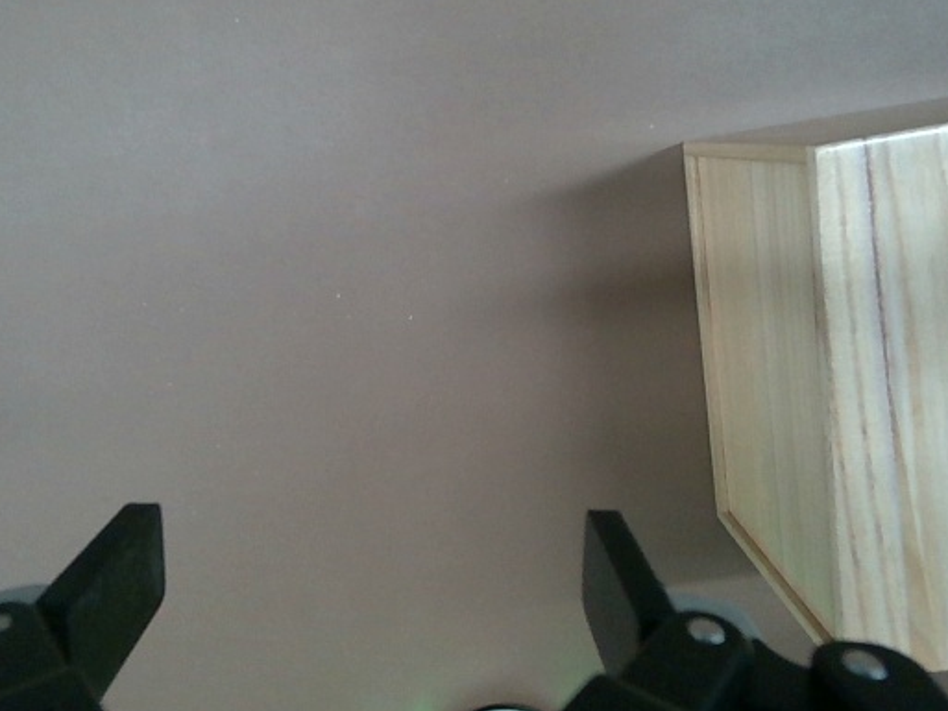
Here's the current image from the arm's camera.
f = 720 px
Q1. Along the approach vector, what's the offset from the TCP to the block? (in cm) Digits only.
A1. 24.2

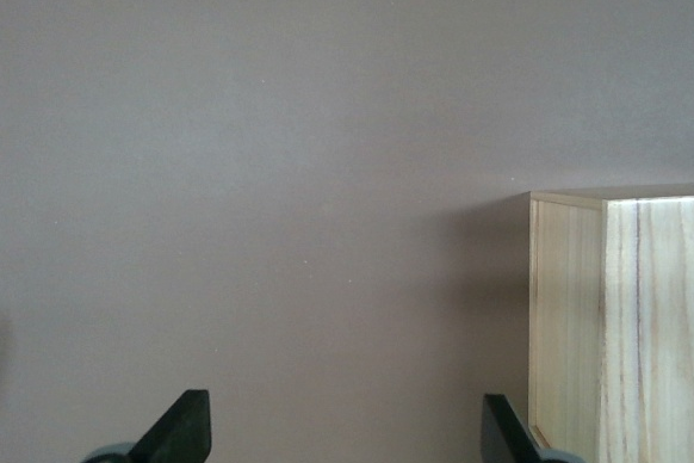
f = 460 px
Q2. Along the approach vector, what's the offset from the TCP to the block? (in cm) Digits only.
A2. 26.9

